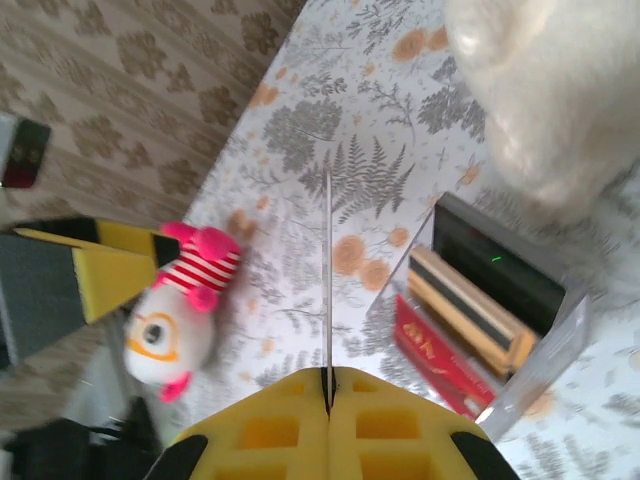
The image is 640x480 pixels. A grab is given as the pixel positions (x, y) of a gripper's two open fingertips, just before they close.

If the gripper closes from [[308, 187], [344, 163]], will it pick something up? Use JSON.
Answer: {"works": false, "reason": "slips"}

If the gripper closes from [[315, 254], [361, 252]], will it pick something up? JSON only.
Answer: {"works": true}

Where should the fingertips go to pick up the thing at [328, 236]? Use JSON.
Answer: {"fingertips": [[317, 267], [360, 241]]}

